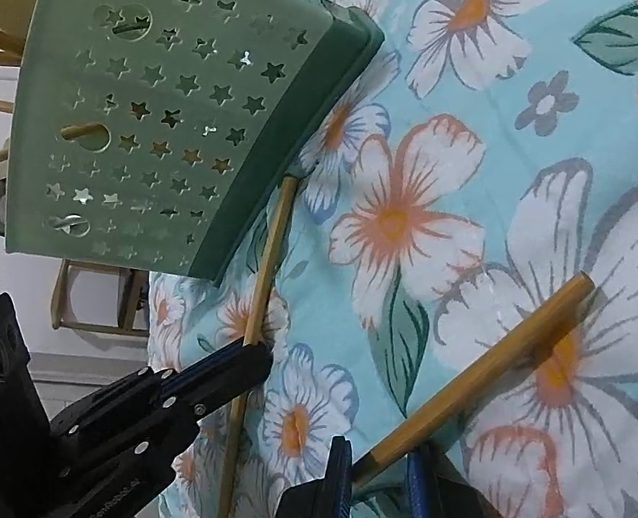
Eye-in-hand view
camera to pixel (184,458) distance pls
approximately 27.9 cm
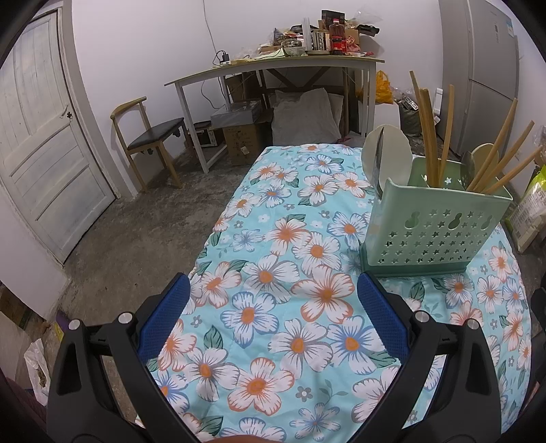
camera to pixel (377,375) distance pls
approximately 15.1 cm
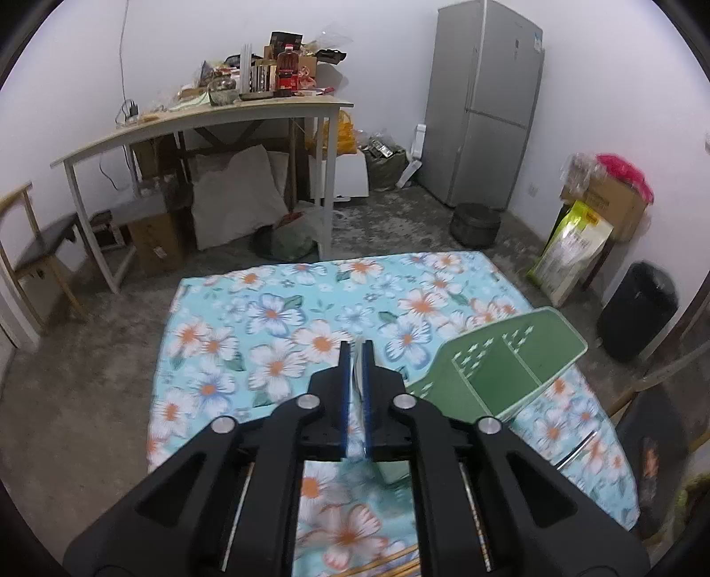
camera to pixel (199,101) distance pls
approximately 100.6 cm
